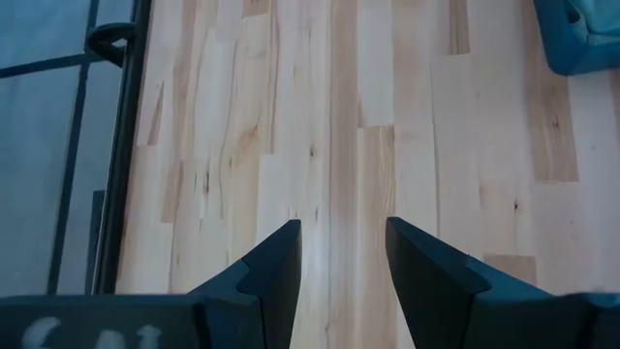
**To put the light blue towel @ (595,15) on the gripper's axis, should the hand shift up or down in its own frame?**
Up

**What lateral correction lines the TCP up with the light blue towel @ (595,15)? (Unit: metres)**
0.242 metres to the right

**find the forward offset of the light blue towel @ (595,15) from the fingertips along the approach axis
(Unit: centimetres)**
About 21.6 centimetres

